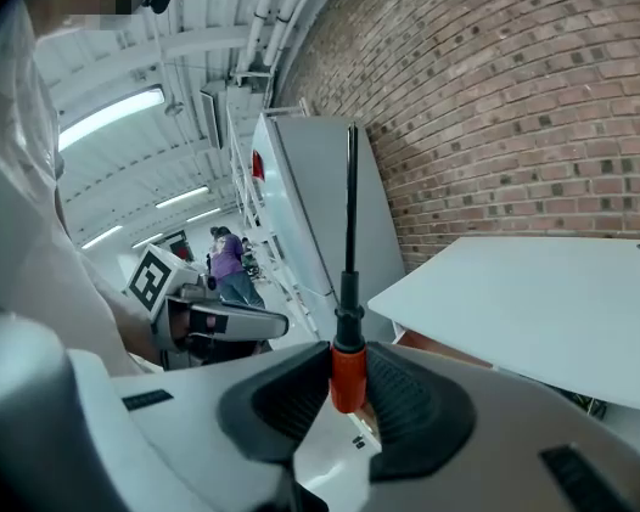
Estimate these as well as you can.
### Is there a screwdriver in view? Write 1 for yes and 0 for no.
1

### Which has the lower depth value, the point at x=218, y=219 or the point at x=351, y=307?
point at x=351, y=307

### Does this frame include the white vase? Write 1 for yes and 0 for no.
0

